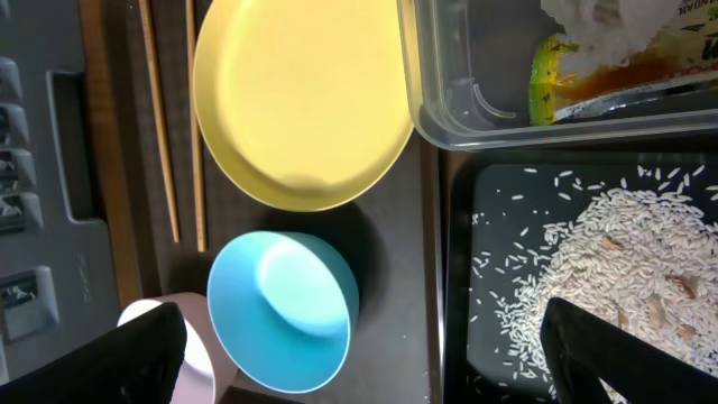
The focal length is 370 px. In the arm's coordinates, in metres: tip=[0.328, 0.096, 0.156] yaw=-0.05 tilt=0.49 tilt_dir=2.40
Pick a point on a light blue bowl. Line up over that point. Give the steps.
Light blue bowl: at (283, 293)
Going straight down, the gripper lands at: (448, 225)
Offset right in the picture ~ -0.136 m
Offset up in the picture ~ -0.070 m
Picture right, in the arm's axes = (cos(yaw), sin(yaw)) = (cos(-0.05), sin(-0.05)) = (0.999, -0.050)
Picture up, in the arm's axes = (-sin(yaw), cos(yaw)) = (0.050, 0.999)
Move = offset right * picture right + offset up * picture up = -0.136 * (0.999, -0.050) + (-0.070) * (0.050, 0.999) = (-0.139, -0.063) m
Goal = tip + move = (0.328, 0.096) + (-0.139, -0.063) = (0.189, 0.033) m
Distance to move = sqrt((-0.139)**2 + (-0.063)**2) = 0.153 m
Lined up before moving (within 0.02 m)? 0.153 >= 0.02, so no
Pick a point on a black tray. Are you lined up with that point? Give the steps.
Black tray: at (491, 173)
Going straight down, the gripper lands at: (448, 225)
Offset right in the picture ~ 0.025 m
Offset up in the picture ~ 0.035 m
Picture right, in the arm's axes = (cos(yaw), sin(yaw)) = (cos(-0.05), sin(-0.05)) = (0.999, -0.050)
Picture up, in the arm's axes = (-sin(yaw), cos(yaw)) = (0.050, 0.999)
Move = offset right * picture right + offset up * picture up = 0.025 * (0.999, -0.050) + 0.035 * (0.050, 0.999) = (0.027, 0.034) m
Goal = tip + move = (0.328, 0.096) + (0.027, 0.034) = (0.355, 0.130) m
Distance to move = sqrt(0.027**2 + 0.034**2) = 0.043 m
Lined up (within 0.02 m)? 0.043 >= 0.02, so no
